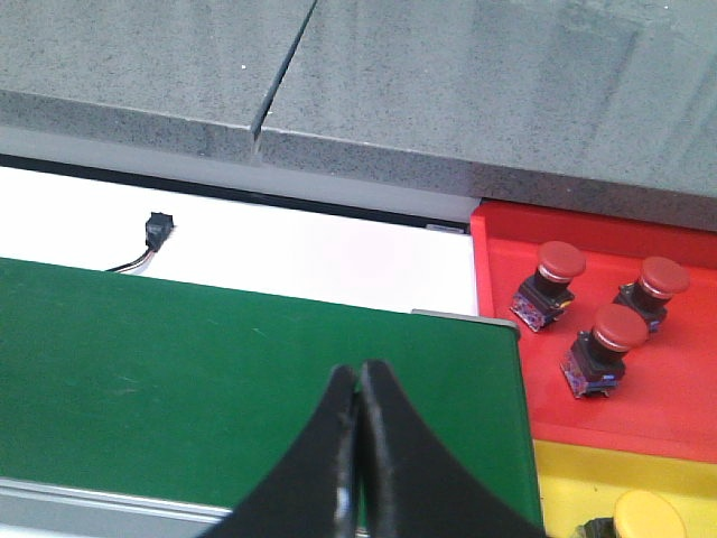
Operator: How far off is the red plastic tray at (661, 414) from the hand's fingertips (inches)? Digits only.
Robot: 15.9
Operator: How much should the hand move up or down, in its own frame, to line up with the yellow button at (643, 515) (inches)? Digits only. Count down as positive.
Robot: 6.4
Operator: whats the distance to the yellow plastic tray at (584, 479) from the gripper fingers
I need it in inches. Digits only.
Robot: 13.2
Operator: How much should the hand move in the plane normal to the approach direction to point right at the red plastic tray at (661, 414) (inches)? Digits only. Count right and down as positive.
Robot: (9.2, 7.7)
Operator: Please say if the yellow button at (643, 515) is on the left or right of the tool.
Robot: right
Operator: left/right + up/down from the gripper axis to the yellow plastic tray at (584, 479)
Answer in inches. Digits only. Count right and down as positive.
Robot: (6.1, 8.2)
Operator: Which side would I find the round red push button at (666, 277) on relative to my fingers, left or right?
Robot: right
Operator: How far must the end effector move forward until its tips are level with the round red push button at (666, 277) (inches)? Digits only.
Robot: 12.0
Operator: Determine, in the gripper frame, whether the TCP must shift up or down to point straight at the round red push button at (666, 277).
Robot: down
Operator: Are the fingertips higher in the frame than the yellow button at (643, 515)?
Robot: yes
